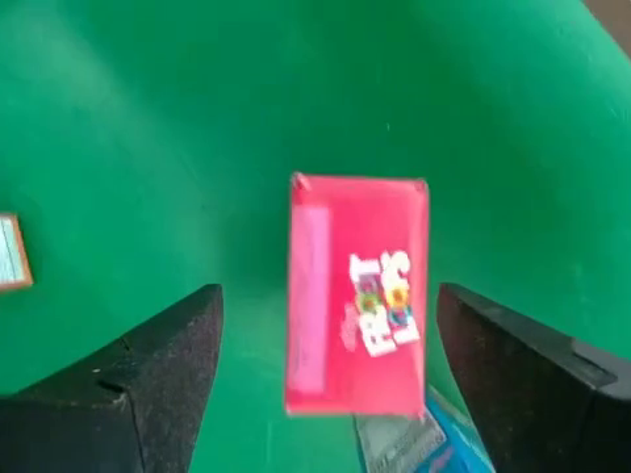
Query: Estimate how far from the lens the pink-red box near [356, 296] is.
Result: Depth: 4.9 in.
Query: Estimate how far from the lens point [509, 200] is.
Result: Depth: 9.9 in.
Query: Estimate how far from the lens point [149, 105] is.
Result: Depth: 9.9 in.
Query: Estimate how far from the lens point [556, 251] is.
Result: Depth: 9.8 in.
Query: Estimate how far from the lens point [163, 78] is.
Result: Depth: 9.9 in.
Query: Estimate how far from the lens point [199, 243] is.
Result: Depth: 9.8 in.
